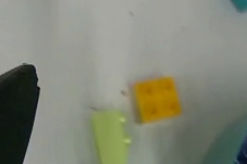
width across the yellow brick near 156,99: 35 millimeters
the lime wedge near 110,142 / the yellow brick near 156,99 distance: 51 millimeters
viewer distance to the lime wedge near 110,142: 306 millimeters
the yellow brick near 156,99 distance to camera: 338 millimeters
